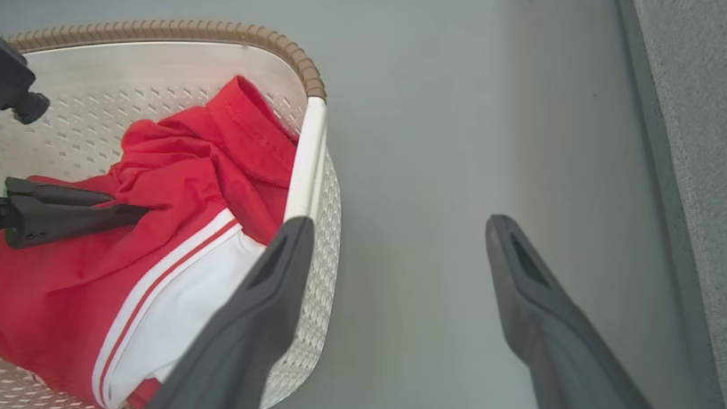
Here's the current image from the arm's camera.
the clothing @ (183, 220) z-depth = 0.28 meters
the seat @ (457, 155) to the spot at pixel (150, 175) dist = not in the image
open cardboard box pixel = not in frame
